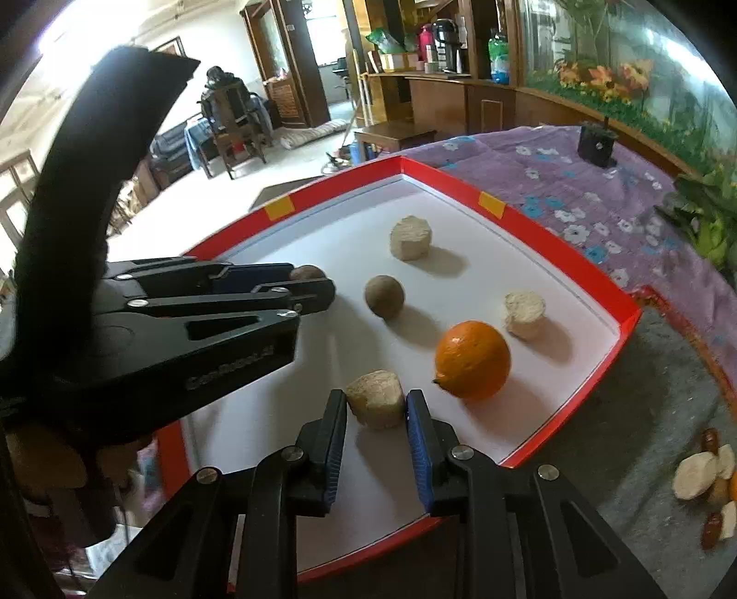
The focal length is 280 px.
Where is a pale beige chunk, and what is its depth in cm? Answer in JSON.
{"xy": [377, 404], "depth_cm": 11.6}
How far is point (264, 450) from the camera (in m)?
0.130
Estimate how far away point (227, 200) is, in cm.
206.1
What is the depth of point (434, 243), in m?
0.200
